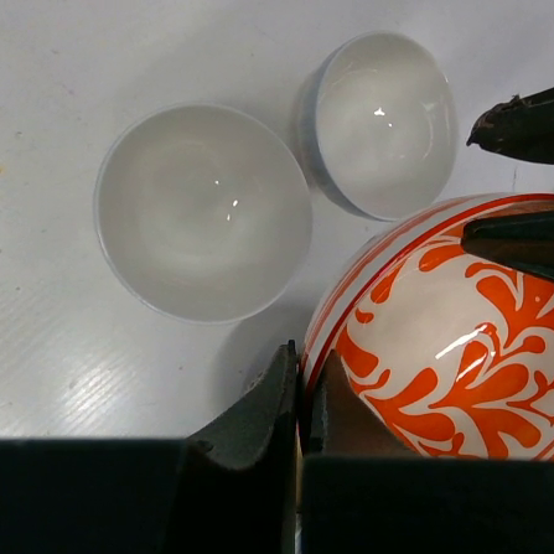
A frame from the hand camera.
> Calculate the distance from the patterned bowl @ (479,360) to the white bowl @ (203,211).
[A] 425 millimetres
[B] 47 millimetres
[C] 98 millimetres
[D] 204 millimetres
[D] 204 millimetres
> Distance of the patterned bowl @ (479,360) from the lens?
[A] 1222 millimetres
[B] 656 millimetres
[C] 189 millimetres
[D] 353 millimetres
[C] 189 millimetres
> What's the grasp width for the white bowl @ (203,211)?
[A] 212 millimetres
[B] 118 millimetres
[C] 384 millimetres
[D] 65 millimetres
[B] 118 millimetres
